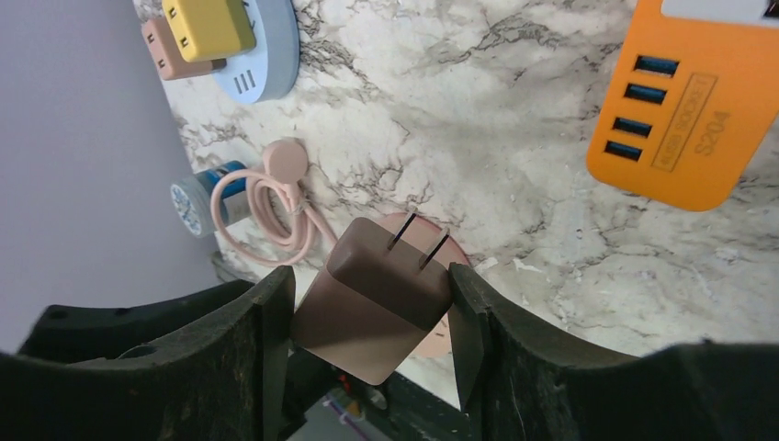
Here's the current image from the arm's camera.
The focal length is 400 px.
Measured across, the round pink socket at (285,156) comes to 4 centimetres.
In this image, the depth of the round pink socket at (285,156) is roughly 33 centimetres.
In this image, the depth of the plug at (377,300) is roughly 13 centimetres.
